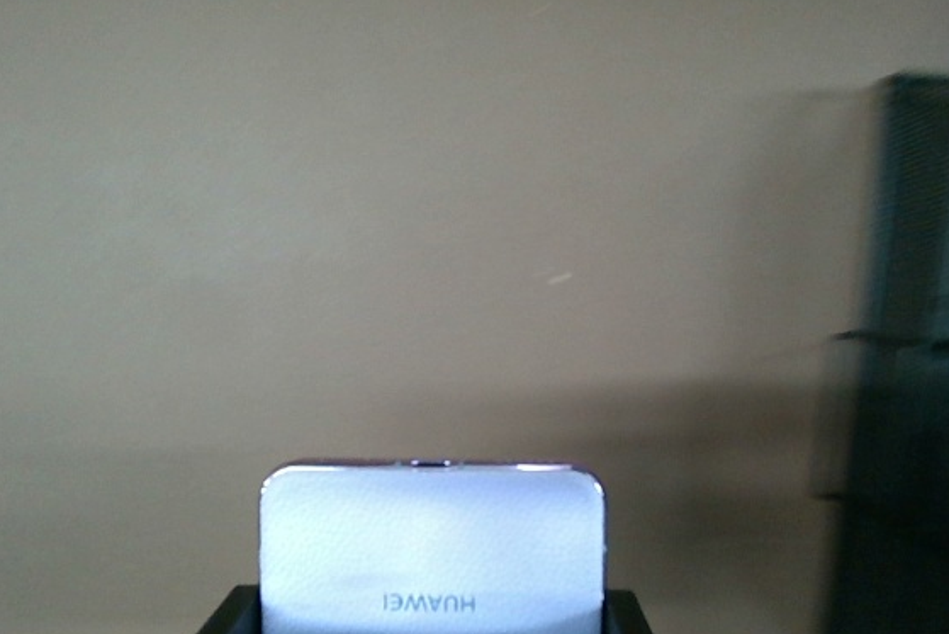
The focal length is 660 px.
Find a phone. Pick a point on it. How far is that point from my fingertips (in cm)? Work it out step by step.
Where the fingertips would meet: at (439, 614), depth ≈ 16.4 cm
Phone: at (432, 592), depth ≈ 13.6 cm
Ahead = object depth - fingertip depth = 13.6 - 16.4 = -2.8 cm
Right of the fingertips ≈ 0.0 cm
Down from the fingertips ≈ -1.5 cm
Total distance = sqrt(ahead^2 + right^2 + down^2) = sqrt((-2.8)^2 + 0.0^2 + (-1.5)^2) = 3.2 cm
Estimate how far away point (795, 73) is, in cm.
33.8
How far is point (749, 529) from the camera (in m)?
0.358
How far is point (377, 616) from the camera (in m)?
0.136
